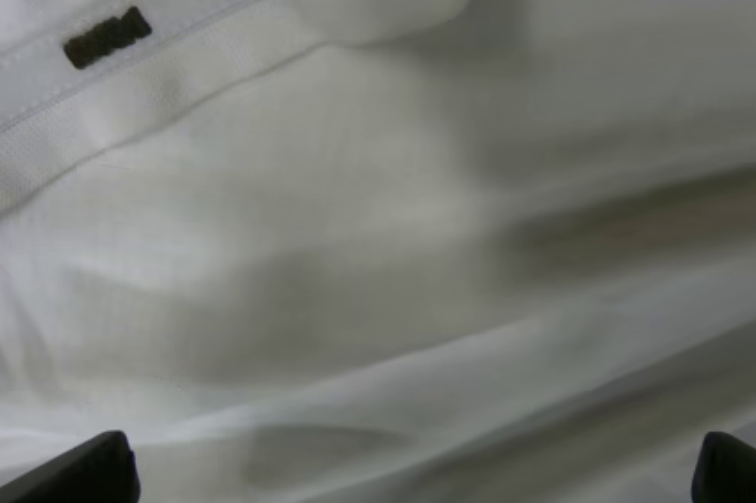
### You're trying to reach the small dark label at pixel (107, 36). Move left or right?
left

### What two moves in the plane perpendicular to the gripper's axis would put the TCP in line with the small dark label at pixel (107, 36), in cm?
5 cm to the left and 6 cm up

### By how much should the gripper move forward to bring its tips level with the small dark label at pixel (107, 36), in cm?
3 cm

